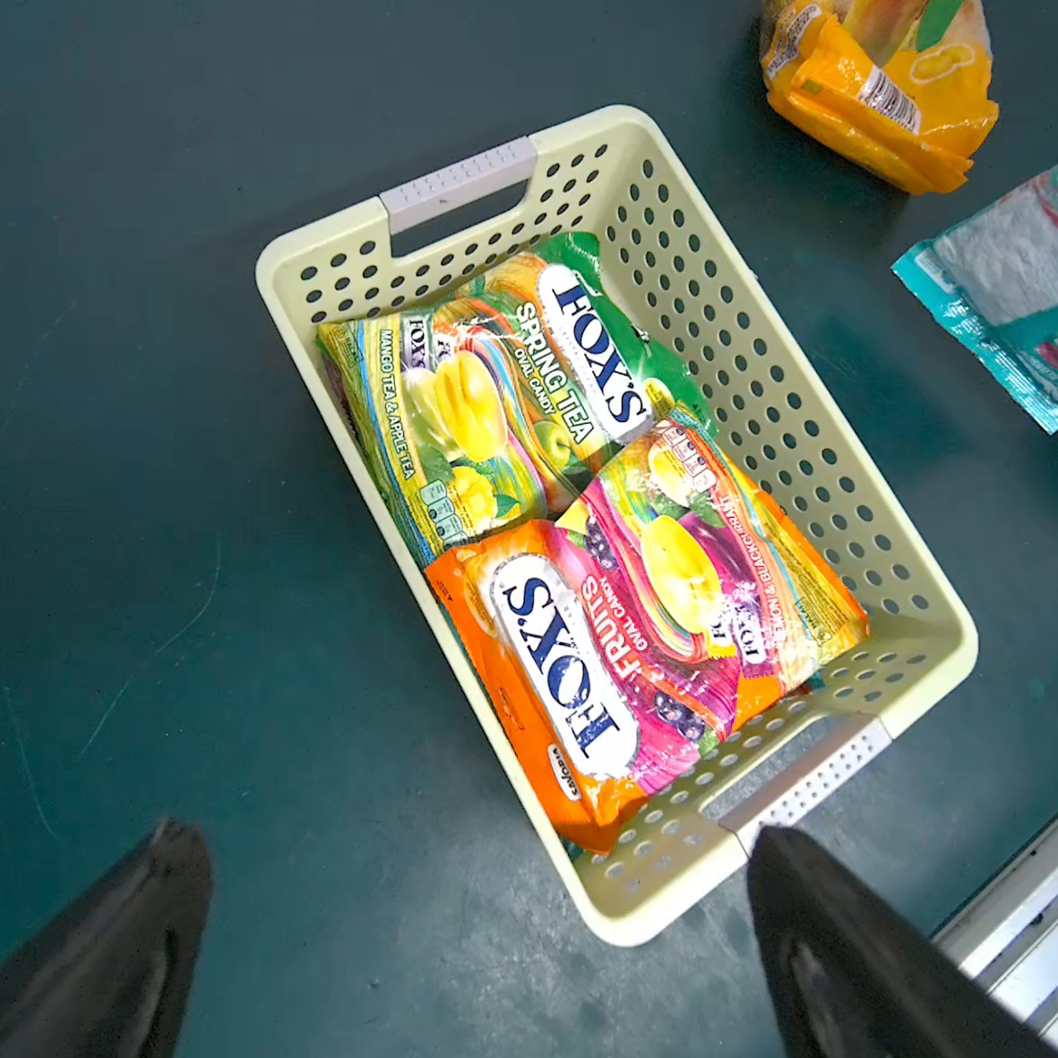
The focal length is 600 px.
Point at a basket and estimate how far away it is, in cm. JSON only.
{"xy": [606, 181], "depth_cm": 32.2}
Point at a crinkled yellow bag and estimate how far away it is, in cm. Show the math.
Location: (874, 69)
Edge pixels: (767, 96), (987, 96)
Size in the image = 987 - 767 = 220 px
True size ≈ 13.4 cm
Distance = focal length · true size / size in the image = 600 · 13.4 / 220 = 36.5 cm
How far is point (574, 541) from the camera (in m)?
0.269
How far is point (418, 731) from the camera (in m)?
0.296
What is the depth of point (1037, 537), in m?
0.376
